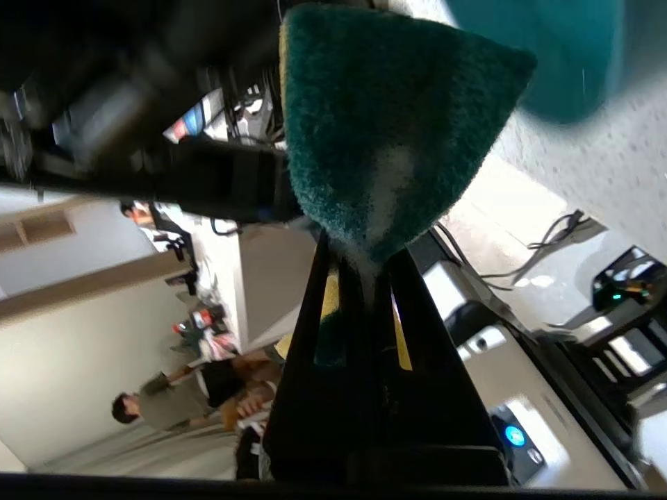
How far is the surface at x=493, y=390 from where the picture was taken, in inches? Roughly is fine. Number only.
15
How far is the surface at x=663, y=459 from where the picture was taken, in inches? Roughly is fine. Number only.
34
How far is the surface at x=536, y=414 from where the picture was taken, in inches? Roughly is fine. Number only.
15
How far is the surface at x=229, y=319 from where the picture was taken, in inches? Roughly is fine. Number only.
79
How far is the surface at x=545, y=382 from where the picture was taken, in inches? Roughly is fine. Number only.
17
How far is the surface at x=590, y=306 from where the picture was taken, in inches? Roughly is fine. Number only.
40
